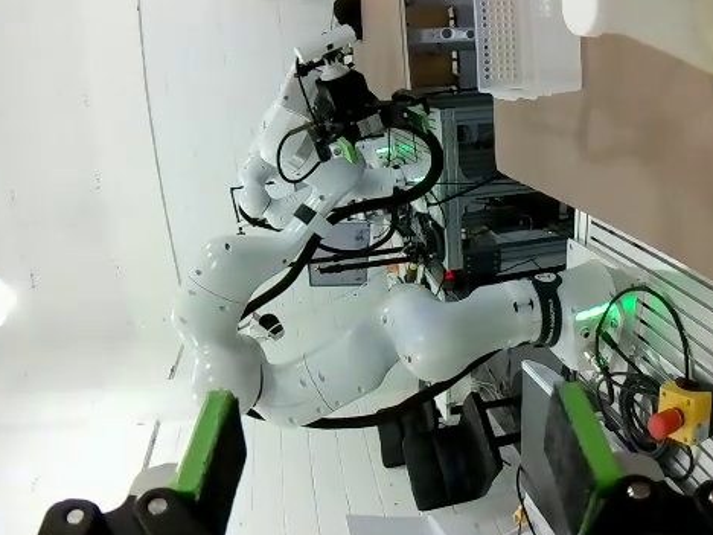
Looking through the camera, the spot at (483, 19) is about 0.794 meters away.
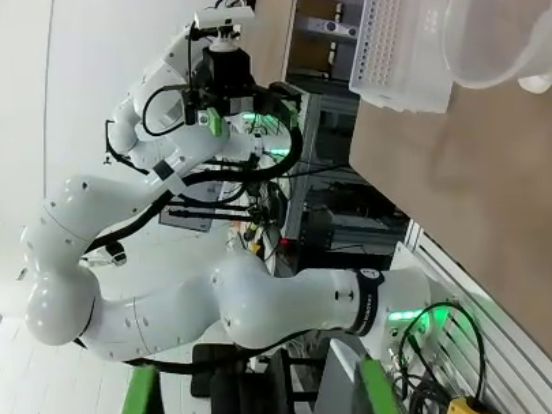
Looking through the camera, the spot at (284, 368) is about 2.822 meters away.
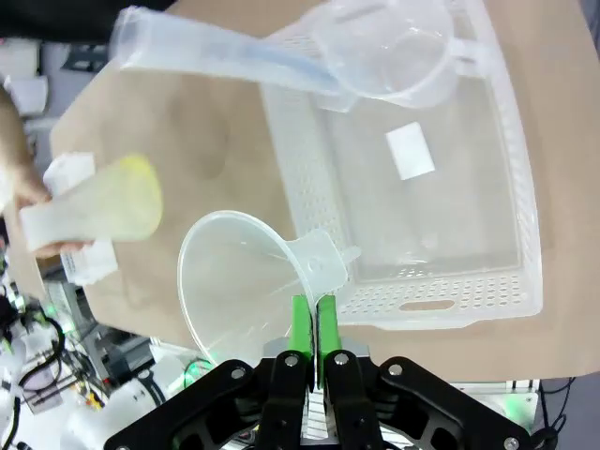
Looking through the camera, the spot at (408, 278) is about 0.357 meters away.
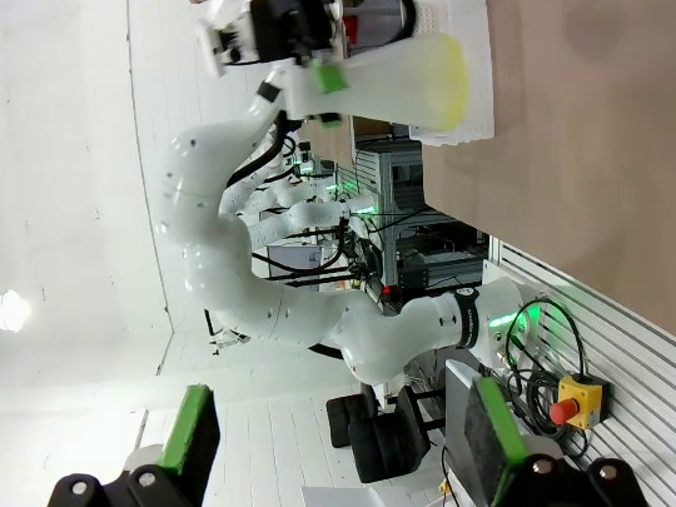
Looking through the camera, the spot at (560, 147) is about 0.537 meters away.
